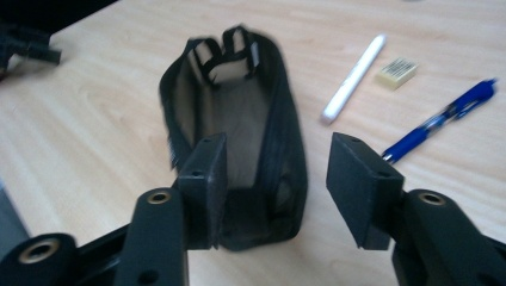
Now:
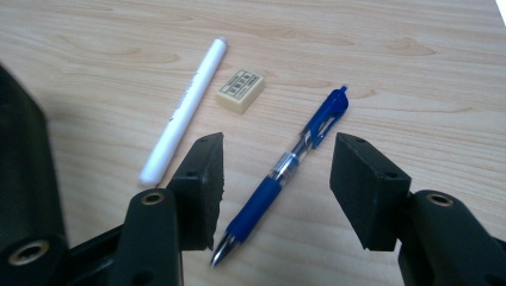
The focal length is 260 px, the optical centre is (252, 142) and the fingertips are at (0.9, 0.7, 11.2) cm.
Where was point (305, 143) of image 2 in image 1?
[449, 113]
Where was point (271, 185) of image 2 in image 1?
[419, 134]
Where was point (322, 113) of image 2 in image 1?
[469, 96]
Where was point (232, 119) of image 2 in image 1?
[386, 92]
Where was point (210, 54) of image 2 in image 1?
[372, 46]
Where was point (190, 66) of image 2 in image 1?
[353, 54]
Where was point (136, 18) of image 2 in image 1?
[309, 19]
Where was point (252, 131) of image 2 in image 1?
[403, 102]
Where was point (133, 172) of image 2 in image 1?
[314, 112]
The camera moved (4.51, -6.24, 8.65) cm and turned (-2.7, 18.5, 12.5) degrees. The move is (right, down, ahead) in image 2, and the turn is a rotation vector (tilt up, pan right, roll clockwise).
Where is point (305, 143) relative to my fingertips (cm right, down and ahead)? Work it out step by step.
In image 1: (449, 113)
Lens distortion: small
Without the rotation = (449, 113) rotated by (2.7, -18.5, -12.5) degrees = (331, 78)
Parallax in y = 78 - 143 = -65 px
Pixels from centre = 78 - 142 = -64 px
Depth = (focal length * move down - pixels from centre * move ahead) / parallax = (260 * (-6.24) - (-64) * 8.65) / (-65) = (-1622.4 - (-553.6)) / (-65) = -1068.8 / (-65) = 16.4 cm
Right of the camera = (x - centre x) * depth / focal length = (305 - 252) * 16.4 / 260 = 3.3 cm
Down from the camera = (y - centre y) * depth / focal length = (143 - 142) * 16.4 / 260 = 0.1 cm
From the fingertips = (right, down, depth) - fingertips = (3.3, 0.1, 16.4) - (0.9, 0.7, 11.2) = (2.4, -0.6, 5.2) cm
Would the fingertips close on that exact spot? no
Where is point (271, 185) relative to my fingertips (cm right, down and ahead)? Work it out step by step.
In image 1: (419, 134)
Lens distortion: small
Without the rotation = (419, 134) rotated by (2.7, -18.5, -12.5) degrees = (313, 101)
Parallax in y = 101 - 185 = -84 px
Pixels from centre = 101 - 142 = -41 px
Depth = (focal length * move down - pixels from centre * move ahead) / parallax = (260 * (-6.24) - (-41) * 8.65) / (-84) = (-1622.4 - (-354.65)) / (-84) = -1267.75 / (-84) = 15.1 cm
Right of the camera = (x - centre x) * depth / focal length = (271 - 252) * 15.1 / 260 = 1.1 cm
Down from the camera = (y - centre y) * depth / focal length = (185 - 142) * 15.1 / 260 = 2.5 cm
From the fingertips = (right, down, depth) - fingertips = (1.1, 2.5, 15.1) - (0.9, 0.7, 11.2) = (0.2, 1.8, 3.9) cm
Would the fingertips close on that exact spot? no
